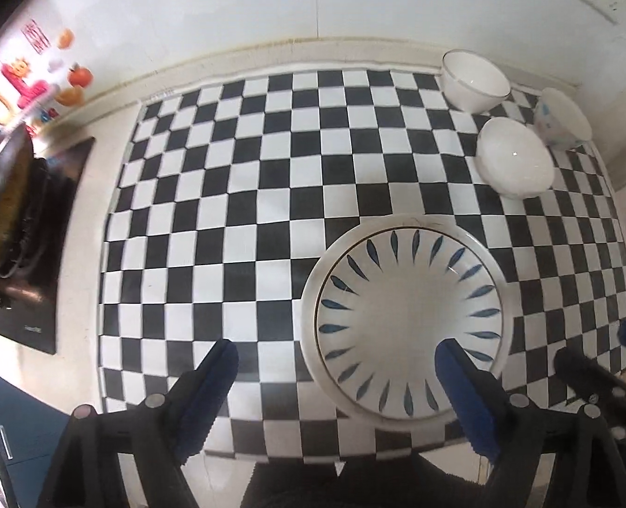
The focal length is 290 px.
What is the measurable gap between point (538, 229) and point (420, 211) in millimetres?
176

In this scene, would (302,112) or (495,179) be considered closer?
(495,179)

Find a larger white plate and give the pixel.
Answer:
(309, 343)

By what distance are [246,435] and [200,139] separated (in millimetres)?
380

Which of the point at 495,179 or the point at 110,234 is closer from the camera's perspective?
the point at 495,179

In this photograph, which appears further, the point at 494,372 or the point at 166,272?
the point at 166,272

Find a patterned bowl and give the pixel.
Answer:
(561, 116)

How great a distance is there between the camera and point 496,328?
0.222 metres

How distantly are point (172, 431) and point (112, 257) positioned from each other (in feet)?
1.156

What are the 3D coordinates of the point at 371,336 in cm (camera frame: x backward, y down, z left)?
(-25.5, 7.7, -5.4)

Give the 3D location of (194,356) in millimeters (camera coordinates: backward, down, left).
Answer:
(-279, 111, 131)

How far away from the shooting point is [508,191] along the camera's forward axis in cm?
27.4

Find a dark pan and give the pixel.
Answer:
[2, 207]

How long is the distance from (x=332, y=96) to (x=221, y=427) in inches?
17.54

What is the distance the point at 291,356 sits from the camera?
0.274m

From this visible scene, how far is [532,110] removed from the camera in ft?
1.140

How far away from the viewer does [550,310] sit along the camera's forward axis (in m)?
0.260

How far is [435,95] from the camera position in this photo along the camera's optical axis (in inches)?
14.13

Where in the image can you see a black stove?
(30, 310)

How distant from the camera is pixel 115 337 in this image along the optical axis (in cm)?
29.0

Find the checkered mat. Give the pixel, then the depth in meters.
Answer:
[239,179], 0.335 meters

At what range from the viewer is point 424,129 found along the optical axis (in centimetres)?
34.0
